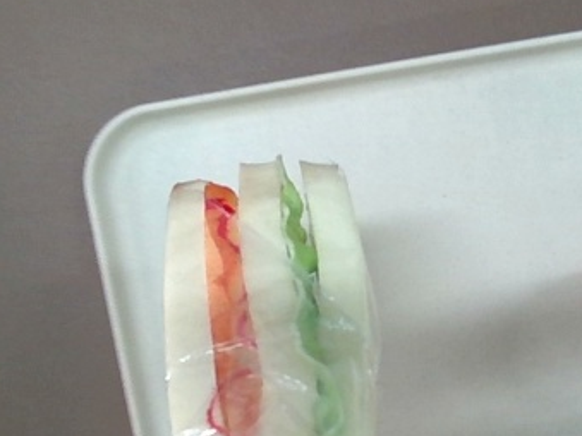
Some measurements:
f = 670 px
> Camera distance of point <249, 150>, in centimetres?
approximately 30.5 cm
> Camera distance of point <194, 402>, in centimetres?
approximately 13.0 cm
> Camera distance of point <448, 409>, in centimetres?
approximately 29.6 cm
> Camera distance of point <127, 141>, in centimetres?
approximately 30.8 cm
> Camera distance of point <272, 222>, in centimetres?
approximately 15.8 cm
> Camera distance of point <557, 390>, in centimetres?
approximately 29.2 cm
